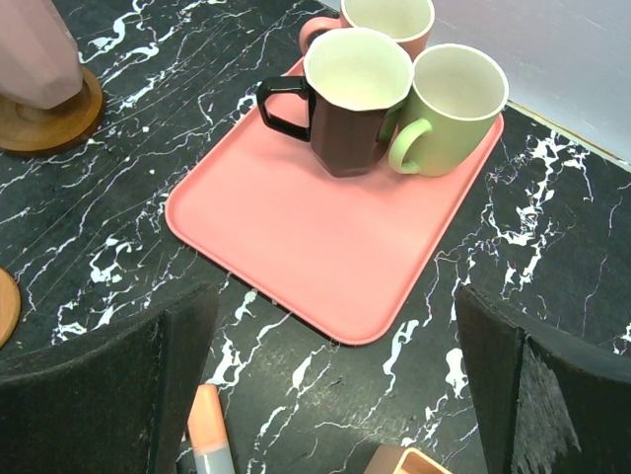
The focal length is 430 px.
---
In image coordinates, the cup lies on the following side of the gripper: right.
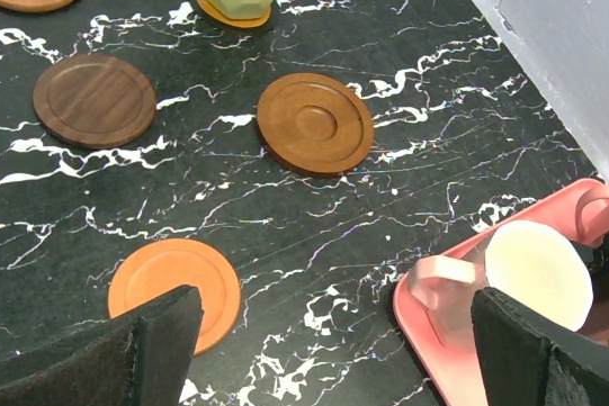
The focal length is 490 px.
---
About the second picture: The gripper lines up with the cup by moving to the right.
